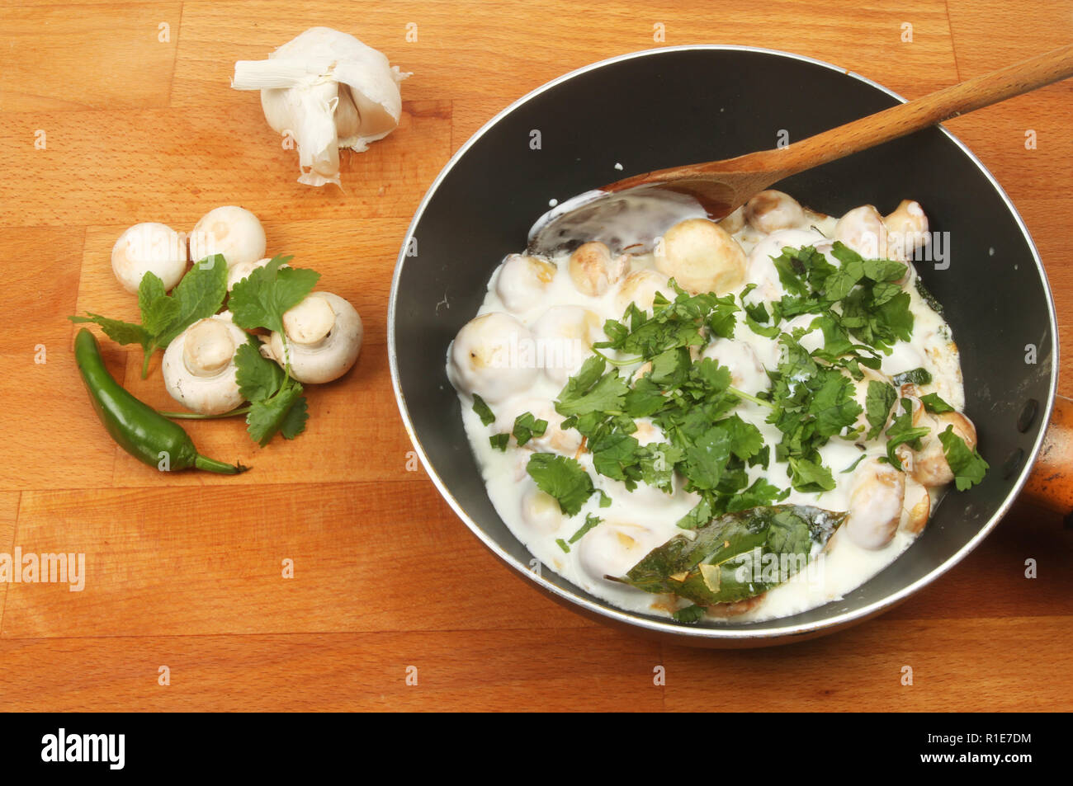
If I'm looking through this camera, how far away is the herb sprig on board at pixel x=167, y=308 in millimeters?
587 mm
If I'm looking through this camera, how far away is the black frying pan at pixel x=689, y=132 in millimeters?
582 mm
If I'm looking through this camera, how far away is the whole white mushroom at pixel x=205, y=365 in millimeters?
570 mm
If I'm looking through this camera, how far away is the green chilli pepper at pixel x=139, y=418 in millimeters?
572 mm
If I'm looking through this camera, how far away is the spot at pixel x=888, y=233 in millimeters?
567 mm
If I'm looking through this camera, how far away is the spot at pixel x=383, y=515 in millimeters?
576 mm
